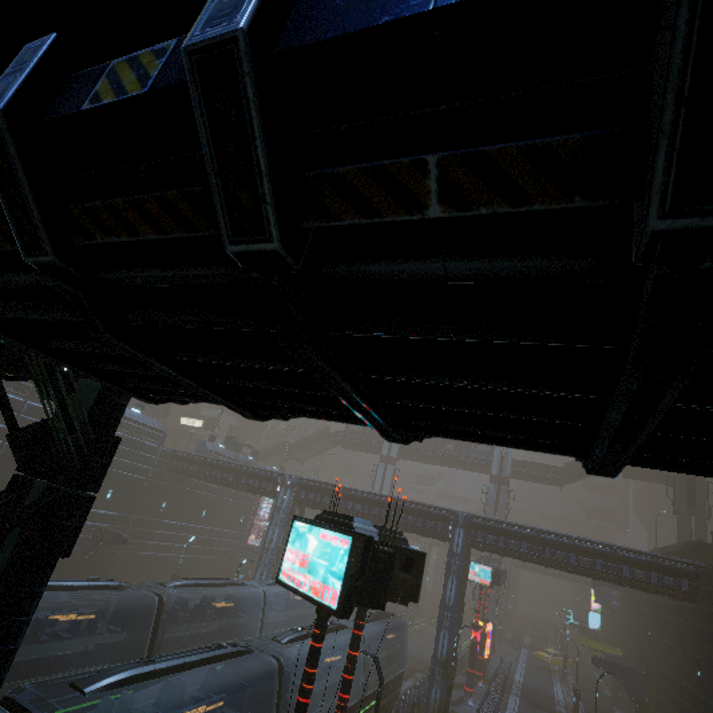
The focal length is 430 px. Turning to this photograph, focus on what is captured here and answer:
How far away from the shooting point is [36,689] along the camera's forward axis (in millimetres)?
15021

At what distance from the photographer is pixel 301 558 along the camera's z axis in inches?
371

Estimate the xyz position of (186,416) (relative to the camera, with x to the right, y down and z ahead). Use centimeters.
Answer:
(-2964, 1069, 7404)

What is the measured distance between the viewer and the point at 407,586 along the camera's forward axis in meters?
10.9

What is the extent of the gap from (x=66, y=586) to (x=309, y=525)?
11468mm

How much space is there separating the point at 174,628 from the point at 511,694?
3134 cm

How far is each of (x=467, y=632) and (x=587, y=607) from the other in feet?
79.2

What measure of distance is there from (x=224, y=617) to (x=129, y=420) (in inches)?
758

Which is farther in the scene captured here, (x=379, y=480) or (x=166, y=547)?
(x=379, y=480)

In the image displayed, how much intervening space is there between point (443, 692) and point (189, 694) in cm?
1760

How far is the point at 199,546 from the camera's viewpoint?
142 feet

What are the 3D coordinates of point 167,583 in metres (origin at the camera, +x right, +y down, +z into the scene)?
(-8.64, 10.45, 19.30)

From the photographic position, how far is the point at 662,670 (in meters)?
27.8

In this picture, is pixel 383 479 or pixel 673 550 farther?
pixel 383 479

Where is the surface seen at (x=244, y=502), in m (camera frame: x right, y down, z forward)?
(-13.16, 17.15, 49.49)

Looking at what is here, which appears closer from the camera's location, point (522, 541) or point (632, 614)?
point (522, 541)

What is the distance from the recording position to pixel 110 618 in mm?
18090

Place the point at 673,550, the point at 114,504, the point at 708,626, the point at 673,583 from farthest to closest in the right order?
1. the point at 114,504
2. the point at 673,550
3. the point at 673,583
4. the point at 708,626

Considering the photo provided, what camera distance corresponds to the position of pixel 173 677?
1823cm

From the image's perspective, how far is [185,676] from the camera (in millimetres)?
18928

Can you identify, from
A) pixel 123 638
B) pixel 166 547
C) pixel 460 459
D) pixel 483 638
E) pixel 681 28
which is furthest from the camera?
pixel 460 459

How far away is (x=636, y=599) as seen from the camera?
122 ft

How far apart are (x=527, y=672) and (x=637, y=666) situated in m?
14.1
